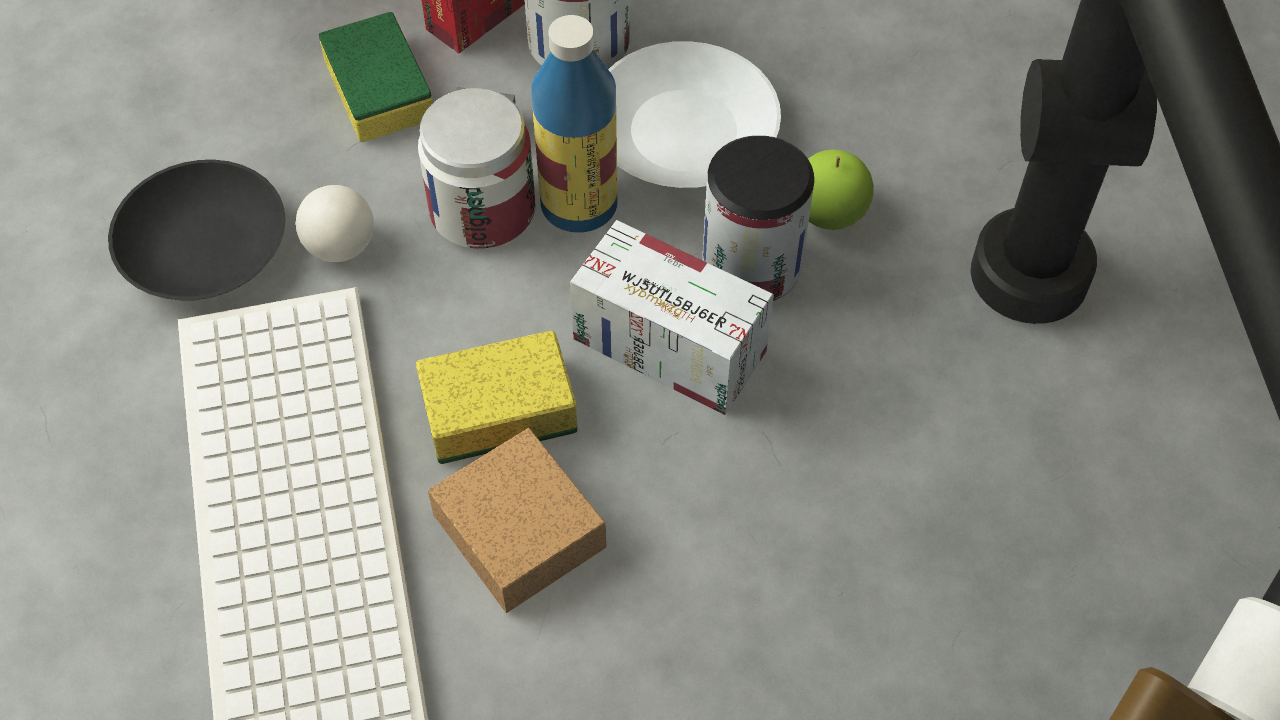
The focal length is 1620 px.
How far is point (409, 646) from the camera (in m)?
1.031
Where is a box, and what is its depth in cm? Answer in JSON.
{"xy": [518, 519], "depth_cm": 105.3}
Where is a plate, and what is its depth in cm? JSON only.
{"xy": [687, 109], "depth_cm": 128.5}
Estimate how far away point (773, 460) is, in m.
1.120
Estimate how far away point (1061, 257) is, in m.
1.141
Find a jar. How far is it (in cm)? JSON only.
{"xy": [477, 168], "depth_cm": 113.6}
